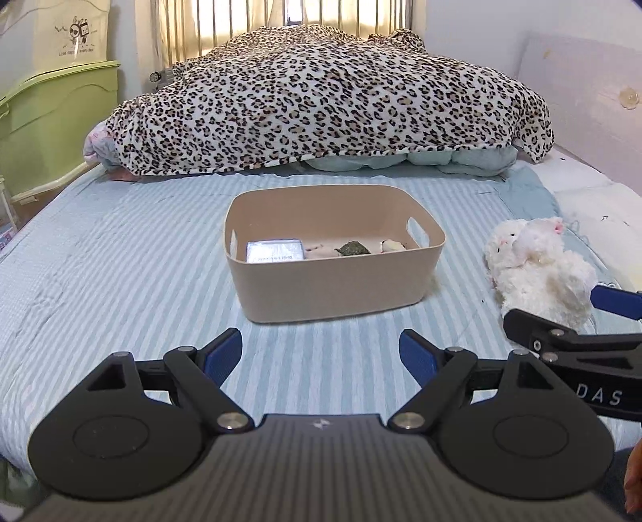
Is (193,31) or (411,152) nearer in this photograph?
(411,152)

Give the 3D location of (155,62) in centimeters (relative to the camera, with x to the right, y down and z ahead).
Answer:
(-96.1, -115.8, 123.9)

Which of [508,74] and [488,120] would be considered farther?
[508,74]

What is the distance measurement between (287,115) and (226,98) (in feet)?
0.68

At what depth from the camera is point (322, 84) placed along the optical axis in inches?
27.49

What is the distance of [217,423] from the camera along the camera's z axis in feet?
0.19

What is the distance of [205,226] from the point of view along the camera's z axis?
1.995ft

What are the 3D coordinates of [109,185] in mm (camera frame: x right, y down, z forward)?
(-748, -272, 832)

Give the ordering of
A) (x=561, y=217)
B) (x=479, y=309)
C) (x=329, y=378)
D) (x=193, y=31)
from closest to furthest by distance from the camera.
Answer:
1. (x=329, y=378)
2. (x=479, y=309)
3. (x=561, y=217)
4. (x=193, y=31)

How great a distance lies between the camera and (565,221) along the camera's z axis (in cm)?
61.0

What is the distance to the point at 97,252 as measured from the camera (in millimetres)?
531

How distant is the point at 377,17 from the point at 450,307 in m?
2.04

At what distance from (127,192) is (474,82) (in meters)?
1.10

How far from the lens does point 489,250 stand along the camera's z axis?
1.570ft

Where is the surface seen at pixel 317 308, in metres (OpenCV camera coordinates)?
(-0.006, 0.060, 0.396)

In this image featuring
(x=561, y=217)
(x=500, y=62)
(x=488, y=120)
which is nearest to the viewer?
(x=561, y=217)

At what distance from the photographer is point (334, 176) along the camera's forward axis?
830mm

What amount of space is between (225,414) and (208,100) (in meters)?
0.92

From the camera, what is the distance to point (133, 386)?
68 mm

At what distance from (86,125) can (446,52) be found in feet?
5.69

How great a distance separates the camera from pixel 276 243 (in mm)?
355

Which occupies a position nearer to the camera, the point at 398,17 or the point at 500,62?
the point at 500,62

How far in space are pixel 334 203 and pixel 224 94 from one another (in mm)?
541
